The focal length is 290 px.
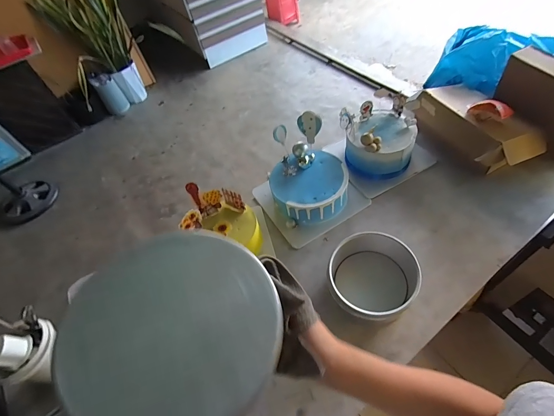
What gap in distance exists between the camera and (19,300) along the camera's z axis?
1568 mm

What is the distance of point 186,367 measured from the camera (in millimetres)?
248

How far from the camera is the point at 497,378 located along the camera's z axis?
102.3 cm

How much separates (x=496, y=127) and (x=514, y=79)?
0.248 m

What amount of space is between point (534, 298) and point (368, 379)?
1.209 meters

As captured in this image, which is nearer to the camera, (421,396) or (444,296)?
(421,396)

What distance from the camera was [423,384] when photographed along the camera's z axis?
31.0cm

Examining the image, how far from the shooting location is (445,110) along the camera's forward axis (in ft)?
2.822

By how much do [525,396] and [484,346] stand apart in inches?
42.20

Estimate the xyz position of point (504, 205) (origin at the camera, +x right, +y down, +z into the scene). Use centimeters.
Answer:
(62.8, -0.6, 76.9)

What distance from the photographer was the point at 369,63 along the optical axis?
8.443 feet

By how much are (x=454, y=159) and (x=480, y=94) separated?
0.839 ft

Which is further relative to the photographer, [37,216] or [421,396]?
[37,216]

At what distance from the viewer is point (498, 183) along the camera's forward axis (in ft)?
2.607

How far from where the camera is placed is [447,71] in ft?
3.256

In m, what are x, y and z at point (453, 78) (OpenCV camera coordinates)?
(0.600, -0.437, 0.983)

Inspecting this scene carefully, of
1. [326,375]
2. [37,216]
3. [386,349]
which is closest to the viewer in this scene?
[326,375]

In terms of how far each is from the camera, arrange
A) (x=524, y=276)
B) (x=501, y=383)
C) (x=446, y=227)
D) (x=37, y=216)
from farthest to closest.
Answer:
(x=37, y=216)
(x=501, y=383)
(x=524, y=276)
(x=446, y=227)

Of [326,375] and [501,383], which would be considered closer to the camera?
[326,375]

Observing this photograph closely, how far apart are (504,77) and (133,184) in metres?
2.075

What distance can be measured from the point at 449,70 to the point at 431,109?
219 mm

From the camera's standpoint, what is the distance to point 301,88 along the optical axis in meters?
2.588

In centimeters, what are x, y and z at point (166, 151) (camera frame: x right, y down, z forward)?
(-83.5, -42.6, 234.0)
